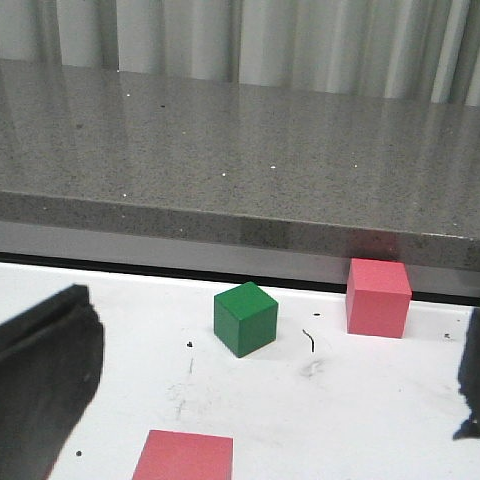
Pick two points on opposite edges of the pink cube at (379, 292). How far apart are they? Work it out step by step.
True size ≈ 8.2 cm
Opposite edges: (375, 335), (382, 261)
Size in the image = √((382 − 375)² + (335 − 261)²) = 74 px
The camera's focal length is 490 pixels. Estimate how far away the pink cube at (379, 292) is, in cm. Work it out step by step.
Distance = focal length × true size / size in the image = 490 × 8.2 / 74 = 54.3 cm
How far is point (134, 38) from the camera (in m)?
1.077
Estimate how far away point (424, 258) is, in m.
0.569
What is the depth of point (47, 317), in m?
0.077
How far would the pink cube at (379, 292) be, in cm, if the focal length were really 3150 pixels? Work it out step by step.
Distance = focal length × true size / size in the image = 3150 × 8.2 / 74 = 349.1 cm
